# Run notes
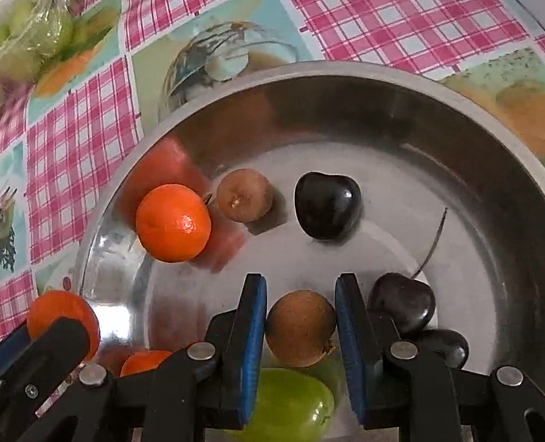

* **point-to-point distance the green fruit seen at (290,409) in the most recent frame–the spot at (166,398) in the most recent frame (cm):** 7
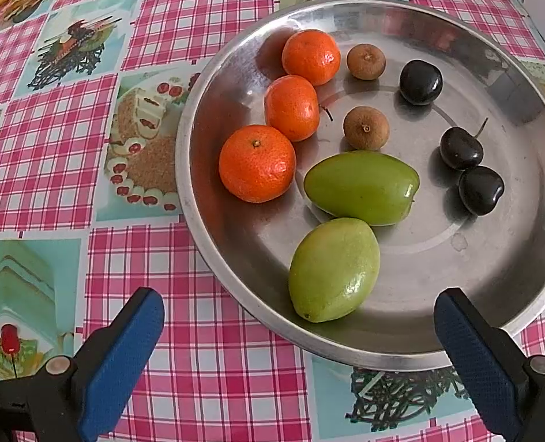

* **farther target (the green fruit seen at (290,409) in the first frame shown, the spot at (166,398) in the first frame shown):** green fruit seen at (290,409) in the first frame shown
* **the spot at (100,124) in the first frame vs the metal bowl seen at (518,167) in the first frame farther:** spot at (100,124) in the first frame
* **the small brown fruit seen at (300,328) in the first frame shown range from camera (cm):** 11
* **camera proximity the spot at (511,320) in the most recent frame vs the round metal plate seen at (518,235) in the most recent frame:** spot at (511,320) in the most recent frame
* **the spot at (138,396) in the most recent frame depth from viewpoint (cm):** 16
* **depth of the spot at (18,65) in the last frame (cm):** 26
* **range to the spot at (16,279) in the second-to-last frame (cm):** 23
